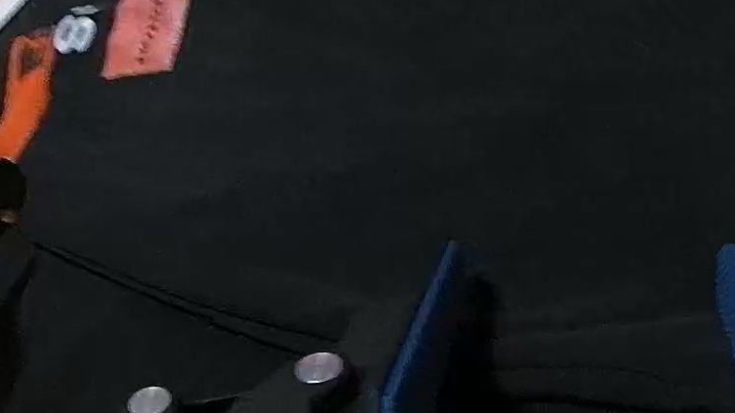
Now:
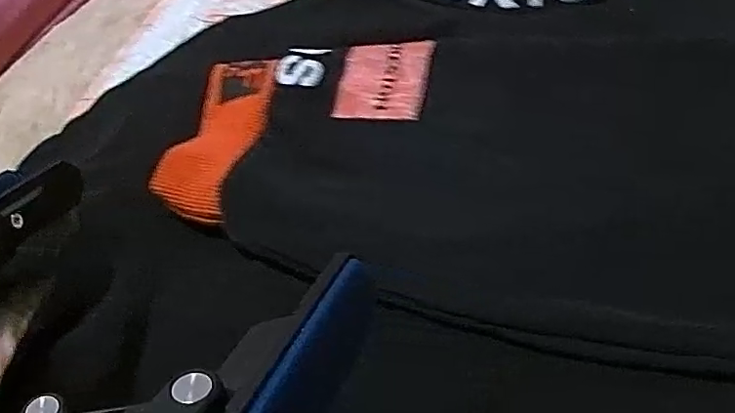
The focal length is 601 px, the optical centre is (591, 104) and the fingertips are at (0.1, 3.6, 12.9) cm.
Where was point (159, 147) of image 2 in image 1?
out of view
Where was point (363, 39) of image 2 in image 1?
out of view
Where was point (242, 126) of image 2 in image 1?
[32, 102]
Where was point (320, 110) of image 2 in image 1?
[92, 73]
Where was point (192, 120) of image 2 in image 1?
out of view
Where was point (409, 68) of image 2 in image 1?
[170, 11]
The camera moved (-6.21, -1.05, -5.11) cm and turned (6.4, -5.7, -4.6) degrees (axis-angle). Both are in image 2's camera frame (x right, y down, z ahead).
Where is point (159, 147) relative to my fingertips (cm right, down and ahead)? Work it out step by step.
Match in image 1: out of view, so can't triangulate
Depth ≈ 25.1 cm
Right of the camera ≈ -22.4 cm
Down from the camera ≈ 2.3 cm
From the fingertips = (right, down, depth) − fingertips = (-22.4, 2.3, 25.1) − (0.1, 3.6, 12.9) = (-22.5, -1.3, 12.2) cm
Is that point where the fingertips would close? no
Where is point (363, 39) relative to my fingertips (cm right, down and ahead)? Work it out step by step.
Match in image 1: out of view, so can't triangulate
Depth ≈ 28.3 cm
Right of the camera ≈ -11.4 cm
Down from the camera ≈ -3.2 cm
From the fingertips = (right, down, depth) − fingertips = (-11.4, -3.2, 28.3) − (0.1, 3.6, 12.9) = (-11.5, -6.8, 15.4) cm
Is that point where the fingertips would close? no
